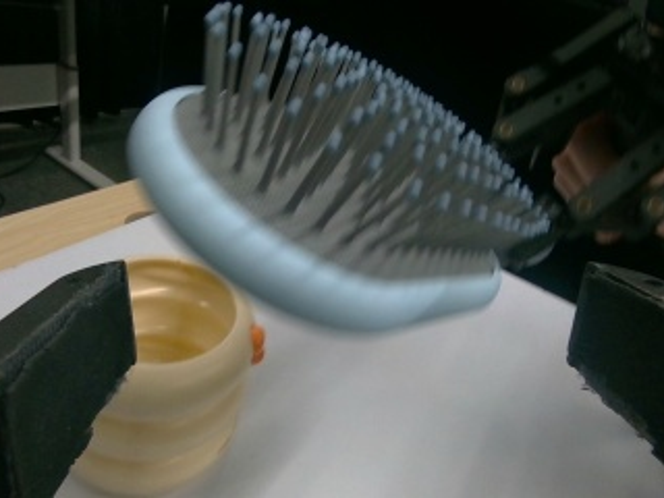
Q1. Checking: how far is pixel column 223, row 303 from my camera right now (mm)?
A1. 251 mm

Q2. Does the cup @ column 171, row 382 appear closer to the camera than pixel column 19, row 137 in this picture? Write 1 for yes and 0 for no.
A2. 1

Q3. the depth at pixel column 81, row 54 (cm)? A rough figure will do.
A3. 189 cm

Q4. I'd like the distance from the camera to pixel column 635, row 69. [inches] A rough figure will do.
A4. 7 in

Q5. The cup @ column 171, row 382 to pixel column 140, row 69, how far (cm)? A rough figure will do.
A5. 236 cm

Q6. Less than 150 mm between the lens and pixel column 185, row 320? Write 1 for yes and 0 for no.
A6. 0

